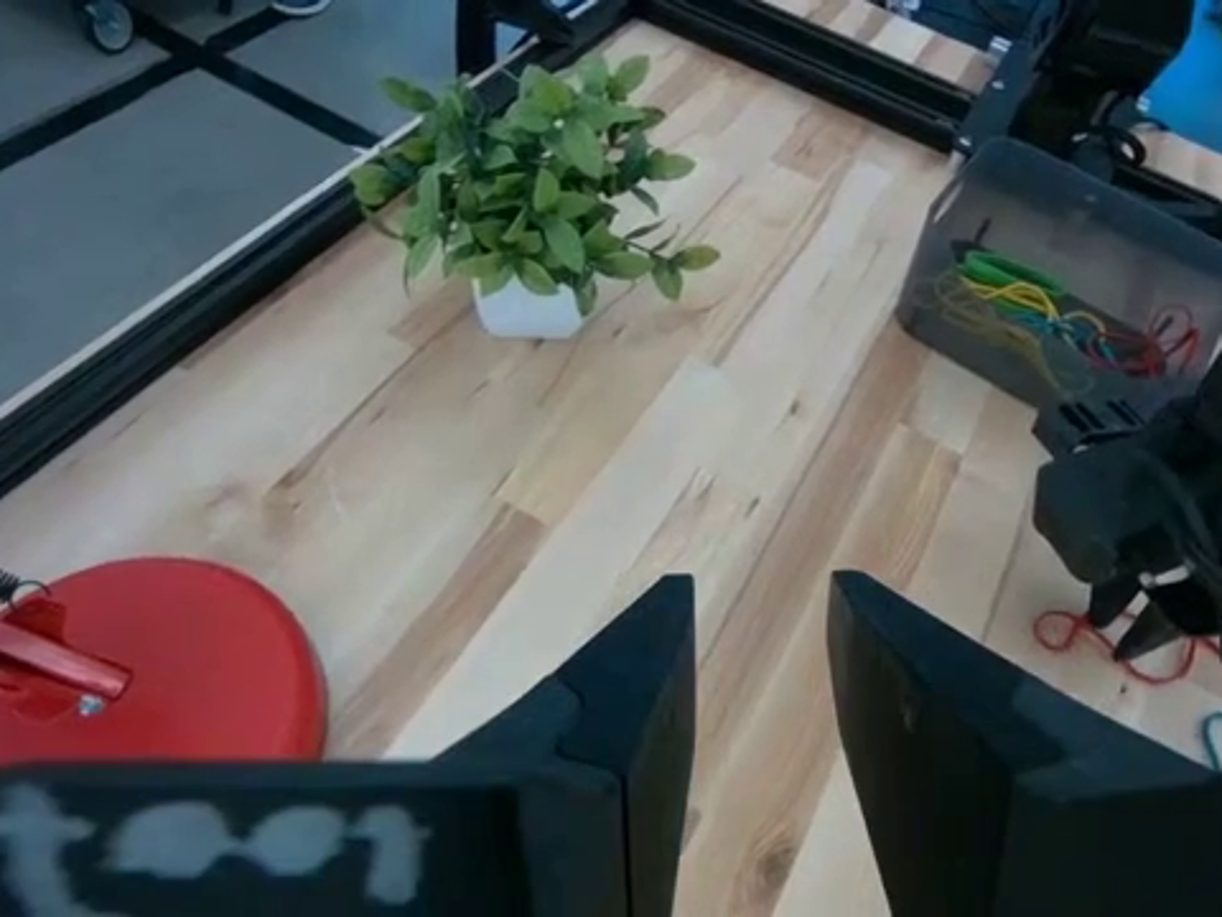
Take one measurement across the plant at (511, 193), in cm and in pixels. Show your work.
Actual span ≈ 16.8 cm
Edge pixels: (366, 210), (684, 175)
Span in pixels = √((684 - 366)² + (210 - 175)²) = 320 px
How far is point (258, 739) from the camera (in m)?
0.324
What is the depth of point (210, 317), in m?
0.456
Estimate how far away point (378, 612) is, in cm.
38.8
